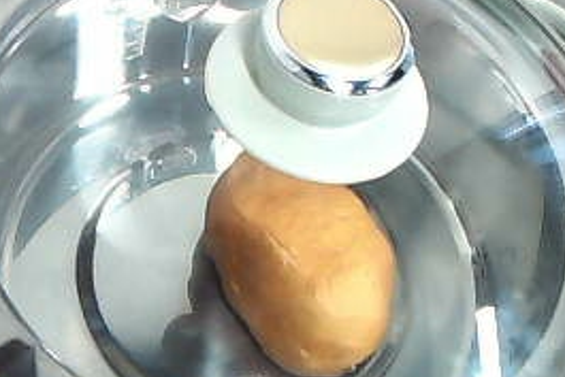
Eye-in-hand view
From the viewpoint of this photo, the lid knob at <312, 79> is 11 inches away.
